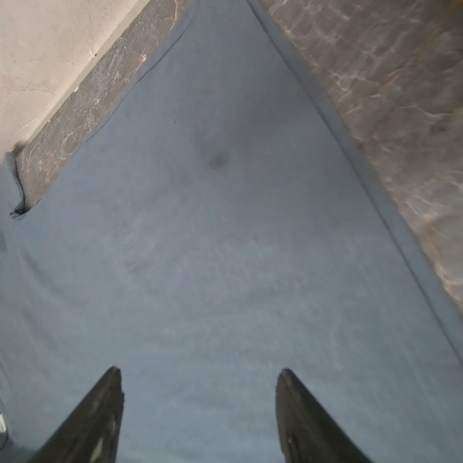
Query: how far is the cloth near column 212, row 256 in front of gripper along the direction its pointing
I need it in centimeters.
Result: 12.4 centimeters
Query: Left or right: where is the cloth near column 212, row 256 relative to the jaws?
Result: right
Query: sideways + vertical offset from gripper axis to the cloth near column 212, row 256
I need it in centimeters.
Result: 1.2 centimeters right; 2.8 centimeters down
